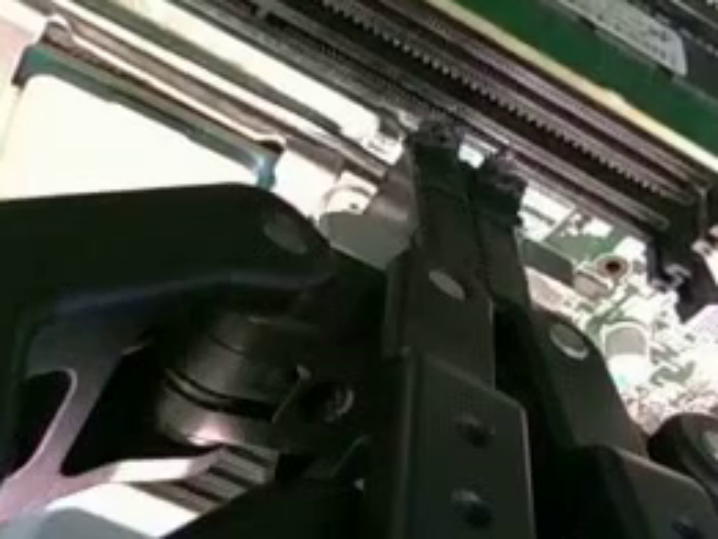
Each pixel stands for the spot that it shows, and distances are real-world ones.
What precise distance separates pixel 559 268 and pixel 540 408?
8.0 cm

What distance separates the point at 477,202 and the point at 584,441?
49 mm

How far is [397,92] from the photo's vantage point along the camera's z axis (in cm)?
16.2

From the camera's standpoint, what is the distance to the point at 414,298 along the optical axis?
11.3cm

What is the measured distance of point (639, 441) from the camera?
0.111 metres

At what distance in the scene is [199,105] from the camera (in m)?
0.166

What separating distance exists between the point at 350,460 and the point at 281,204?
3.6cm

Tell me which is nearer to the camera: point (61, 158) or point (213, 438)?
point (213, 438)

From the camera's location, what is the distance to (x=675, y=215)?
16.9 cm

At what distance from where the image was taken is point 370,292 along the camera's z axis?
11.9 cm

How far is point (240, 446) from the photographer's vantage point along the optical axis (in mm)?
111

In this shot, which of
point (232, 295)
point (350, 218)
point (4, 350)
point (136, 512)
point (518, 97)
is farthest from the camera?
point (136, 512)

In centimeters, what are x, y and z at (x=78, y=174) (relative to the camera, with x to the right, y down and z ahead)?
(-4.5, -1.5, 17.6)

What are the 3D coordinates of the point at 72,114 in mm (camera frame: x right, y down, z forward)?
(-44, -24, 167)

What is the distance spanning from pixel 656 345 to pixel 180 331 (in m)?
0.116

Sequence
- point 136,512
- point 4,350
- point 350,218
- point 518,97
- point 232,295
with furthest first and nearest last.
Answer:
point 136,512 → point 518,97 → point 350,218 → point 232,295 → point 4,350

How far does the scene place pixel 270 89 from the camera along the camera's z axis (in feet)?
0.547

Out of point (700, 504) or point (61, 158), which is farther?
point (61, 158)

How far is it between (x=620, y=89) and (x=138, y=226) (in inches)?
2.23

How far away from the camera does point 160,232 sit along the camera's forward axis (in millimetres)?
104

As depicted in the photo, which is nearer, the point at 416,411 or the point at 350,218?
the point at 416,411

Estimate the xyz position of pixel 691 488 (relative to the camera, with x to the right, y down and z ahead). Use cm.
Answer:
(3.0, 2.0, 9.9)
